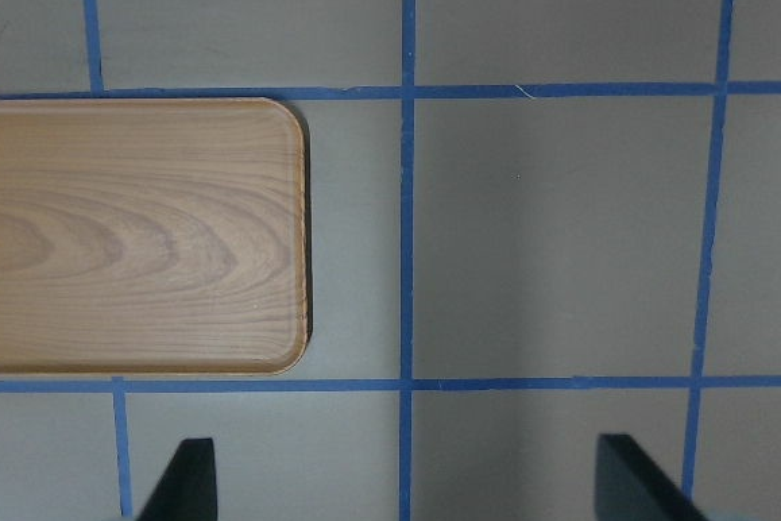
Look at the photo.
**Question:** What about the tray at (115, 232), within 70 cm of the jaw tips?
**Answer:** yes

